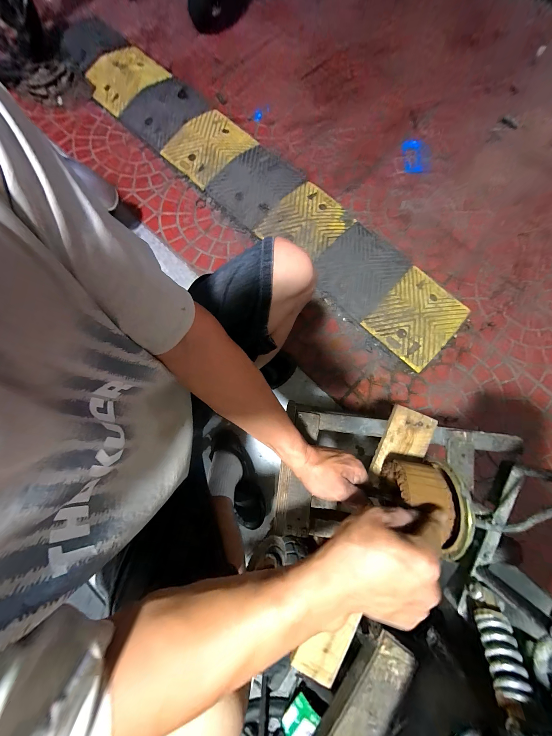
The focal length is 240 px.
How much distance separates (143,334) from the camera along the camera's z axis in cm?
25.3

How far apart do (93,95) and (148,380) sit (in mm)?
1460

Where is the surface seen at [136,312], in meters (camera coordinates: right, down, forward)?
(-0.135, -0.053, 0.234)

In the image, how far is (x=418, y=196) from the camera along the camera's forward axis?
0.901m

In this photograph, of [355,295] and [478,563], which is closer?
[478,563]

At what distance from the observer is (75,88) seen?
0.987 m

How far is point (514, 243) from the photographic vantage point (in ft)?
2.922

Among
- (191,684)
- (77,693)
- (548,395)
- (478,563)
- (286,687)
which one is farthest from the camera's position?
(548,395)

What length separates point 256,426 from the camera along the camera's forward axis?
343mm

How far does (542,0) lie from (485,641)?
2554 mm

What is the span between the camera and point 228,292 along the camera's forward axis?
0.382 m

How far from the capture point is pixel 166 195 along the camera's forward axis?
2.921ft

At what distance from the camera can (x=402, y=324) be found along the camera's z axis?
0.791 meters

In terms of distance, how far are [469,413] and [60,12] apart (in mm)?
2268

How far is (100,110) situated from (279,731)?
7.019ft

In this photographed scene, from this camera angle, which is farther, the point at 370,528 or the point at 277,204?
the point at 277,204

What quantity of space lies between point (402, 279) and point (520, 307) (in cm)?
43.1

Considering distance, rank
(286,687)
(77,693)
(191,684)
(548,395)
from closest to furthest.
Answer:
(77,693) → (191,684) → (286,687) → (548,395)

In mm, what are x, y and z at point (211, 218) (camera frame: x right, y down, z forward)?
(-232, -541, 872)

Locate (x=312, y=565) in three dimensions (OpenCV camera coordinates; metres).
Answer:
(0.036, 0.194, 0.236)

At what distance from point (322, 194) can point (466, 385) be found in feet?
2.713

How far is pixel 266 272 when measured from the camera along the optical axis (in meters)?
0.367

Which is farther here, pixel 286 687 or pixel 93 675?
pixel 286 687
